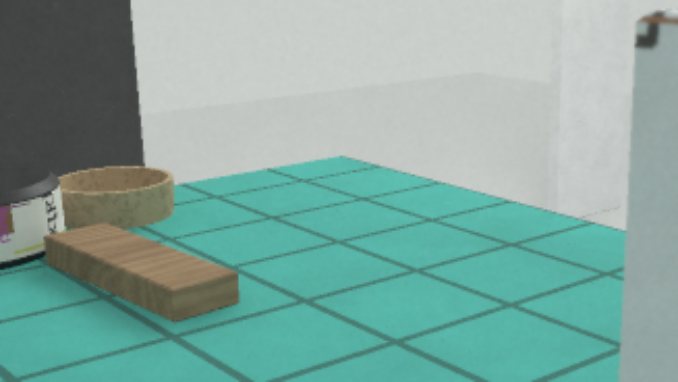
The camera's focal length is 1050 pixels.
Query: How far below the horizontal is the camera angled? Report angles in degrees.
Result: 14 degrees
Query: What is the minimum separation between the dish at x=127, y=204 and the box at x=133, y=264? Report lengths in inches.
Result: 1.4 inches
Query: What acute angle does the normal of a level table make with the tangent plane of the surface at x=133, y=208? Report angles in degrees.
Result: 4 degrees
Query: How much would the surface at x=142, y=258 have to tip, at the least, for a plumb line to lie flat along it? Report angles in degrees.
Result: 90 degrees
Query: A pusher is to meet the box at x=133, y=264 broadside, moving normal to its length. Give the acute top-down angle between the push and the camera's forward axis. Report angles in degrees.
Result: 50 degrees
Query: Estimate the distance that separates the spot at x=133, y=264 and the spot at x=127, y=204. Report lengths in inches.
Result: 4.3 inches
